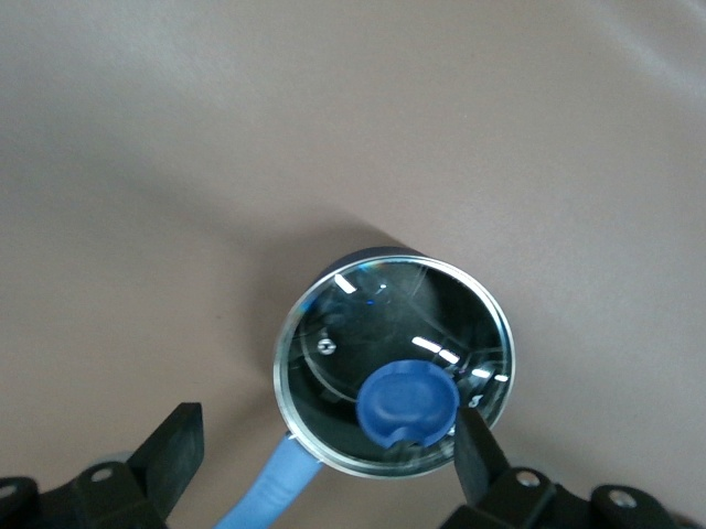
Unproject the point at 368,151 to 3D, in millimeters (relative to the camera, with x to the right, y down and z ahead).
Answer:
(10, -98, 355)

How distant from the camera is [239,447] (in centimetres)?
40.0

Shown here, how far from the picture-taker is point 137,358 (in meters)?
0.379

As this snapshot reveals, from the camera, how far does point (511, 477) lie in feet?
0.347

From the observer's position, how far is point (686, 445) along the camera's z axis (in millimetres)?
425

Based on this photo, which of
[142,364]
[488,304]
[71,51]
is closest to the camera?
[488,304]

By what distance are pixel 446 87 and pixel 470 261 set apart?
14.8cm

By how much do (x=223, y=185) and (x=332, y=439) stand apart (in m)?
0.222

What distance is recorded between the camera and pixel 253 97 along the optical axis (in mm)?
343

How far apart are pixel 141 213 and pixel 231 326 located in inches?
4.79

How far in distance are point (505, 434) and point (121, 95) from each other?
0.453 meters

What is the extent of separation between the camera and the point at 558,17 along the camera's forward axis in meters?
0.343

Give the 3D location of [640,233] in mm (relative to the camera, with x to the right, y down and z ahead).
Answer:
(255, -33, 381)

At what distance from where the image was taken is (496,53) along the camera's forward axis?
1.136ft

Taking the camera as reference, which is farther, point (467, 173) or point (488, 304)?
point (467, 173)

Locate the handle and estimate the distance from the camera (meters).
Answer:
(265,501), 0.313 meters

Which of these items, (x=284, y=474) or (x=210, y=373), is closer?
(x=284, y=474)

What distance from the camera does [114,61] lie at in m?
0.333

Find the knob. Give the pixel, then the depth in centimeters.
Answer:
[406,405], 25.9 centimeters
